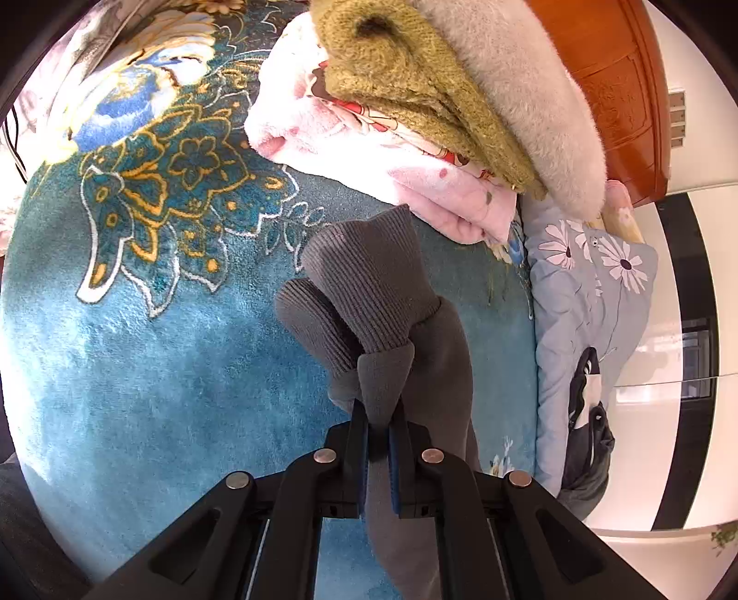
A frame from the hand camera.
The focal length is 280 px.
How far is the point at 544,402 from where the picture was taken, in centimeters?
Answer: 41.9
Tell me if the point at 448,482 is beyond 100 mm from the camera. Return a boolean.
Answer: False
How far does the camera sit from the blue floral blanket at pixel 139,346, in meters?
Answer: 0.111
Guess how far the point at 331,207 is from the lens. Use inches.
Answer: 7.9
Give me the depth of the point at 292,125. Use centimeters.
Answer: 14.4
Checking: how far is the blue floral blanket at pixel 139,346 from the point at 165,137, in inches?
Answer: 5.3
